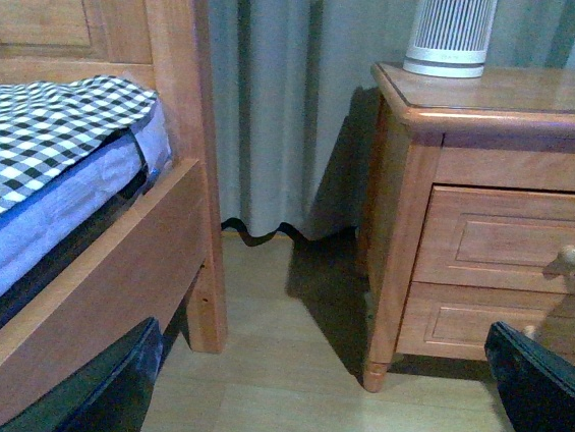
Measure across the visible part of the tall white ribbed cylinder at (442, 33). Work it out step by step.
Actual size ≈ 11.8 cm
Endpoints: (412, 28), (488, 43)
Apparent size = √((488 - 412)² + (43 - 28)²) = 77 px
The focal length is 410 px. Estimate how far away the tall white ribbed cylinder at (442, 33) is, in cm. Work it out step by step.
Distance from the camera = focal length × actual size / apparent size = 410 × 11.8 / 77 = 62.8 cm
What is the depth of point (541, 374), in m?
0.081
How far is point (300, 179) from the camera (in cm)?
103.0
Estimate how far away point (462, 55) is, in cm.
61.0
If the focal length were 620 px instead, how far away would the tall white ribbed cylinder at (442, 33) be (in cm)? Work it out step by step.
Distance from the camera = focal length × actual size / apparent size = 620 × 11.8 / 77 = 95.0 cm
